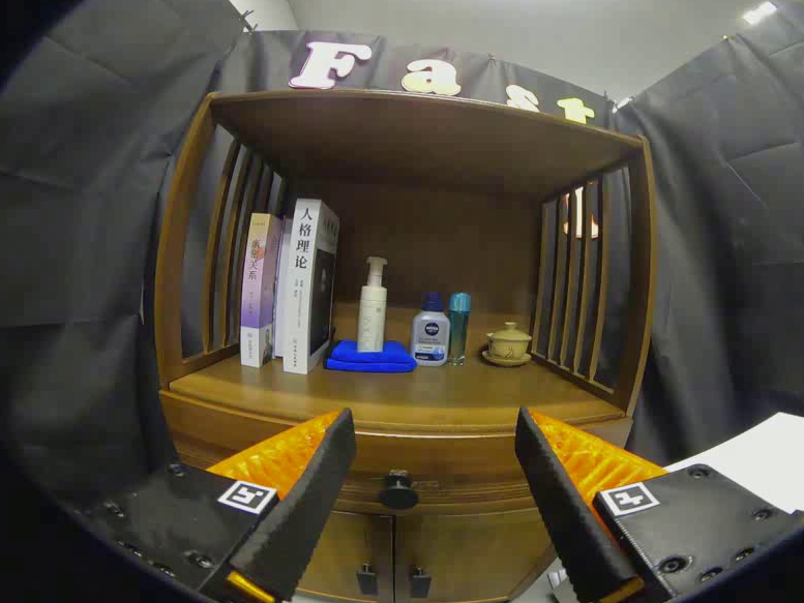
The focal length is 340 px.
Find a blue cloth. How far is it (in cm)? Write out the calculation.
Position in the image: (389, 361)
Endpoints: (329, 355), (413, 357)
Span in pixels = sqrt((413 - 329)^2 + (357 - 355)^2) = 84 px
Real span: about 12.3 cm
Distance = focal length * real span / span in pixels = 340 * 12.3 / 84 = 49.8 cm
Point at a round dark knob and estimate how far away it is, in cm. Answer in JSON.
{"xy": [398, 495], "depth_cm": 25.0}
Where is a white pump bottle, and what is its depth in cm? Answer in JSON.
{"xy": [370, 294], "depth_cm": 53.3}
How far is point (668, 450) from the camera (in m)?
0.818
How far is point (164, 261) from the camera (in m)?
0.255
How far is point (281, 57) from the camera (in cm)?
90.8
